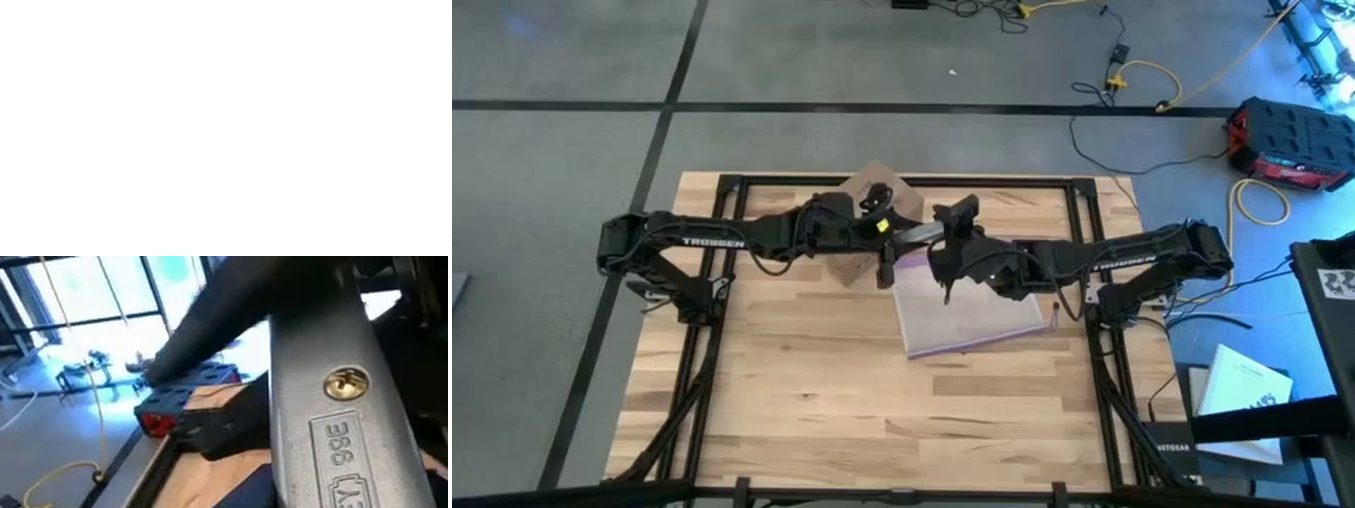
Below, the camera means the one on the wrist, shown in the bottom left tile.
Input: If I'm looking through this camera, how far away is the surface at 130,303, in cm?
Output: 352.5 centimeters.
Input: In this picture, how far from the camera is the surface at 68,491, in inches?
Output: 94.5 inches.
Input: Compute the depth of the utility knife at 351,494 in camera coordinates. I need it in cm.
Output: 8.0 centimeters.
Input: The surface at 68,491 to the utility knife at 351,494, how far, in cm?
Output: 250.4 centimeters.
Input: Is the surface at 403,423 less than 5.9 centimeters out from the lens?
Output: No.
